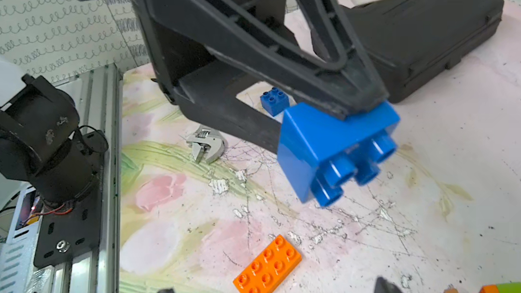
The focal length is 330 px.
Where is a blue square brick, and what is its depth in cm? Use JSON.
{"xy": [337, 151], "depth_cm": 9.9}
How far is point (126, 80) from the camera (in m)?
0.618
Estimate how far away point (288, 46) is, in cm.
10.2
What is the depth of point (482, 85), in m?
0.448
